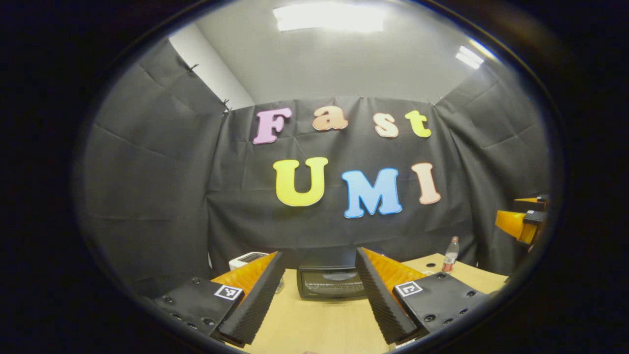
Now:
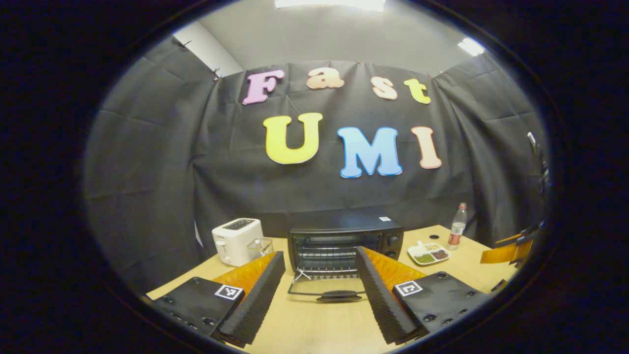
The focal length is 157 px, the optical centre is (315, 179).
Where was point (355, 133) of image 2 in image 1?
[358, 177]
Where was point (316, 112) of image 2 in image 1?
[322, 156]
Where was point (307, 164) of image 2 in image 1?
[314, 206]
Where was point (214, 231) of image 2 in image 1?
[229, 263]
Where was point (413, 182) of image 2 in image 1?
[412, 218]
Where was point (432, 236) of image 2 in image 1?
[428, 264]
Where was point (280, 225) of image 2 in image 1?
[290, 260]
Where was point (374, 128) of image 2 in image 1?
[376, 170]
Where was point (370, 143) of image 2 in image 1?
[372, 185]
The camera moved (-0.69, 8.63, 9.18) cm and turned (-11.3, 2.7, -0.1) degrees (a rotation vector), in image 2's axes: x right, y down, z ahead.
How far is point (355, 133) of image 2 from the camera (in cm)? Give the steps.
Match in image 1: (358, 177)
Lens distortion: too large to triangulate
Estimated depth: about 84.6 cm
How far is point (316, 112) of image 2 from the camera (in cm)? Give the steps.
Match in image 1: (322, 156)
Lens distortion: too large to triangulate
Estimated depth: about 87.2 cm
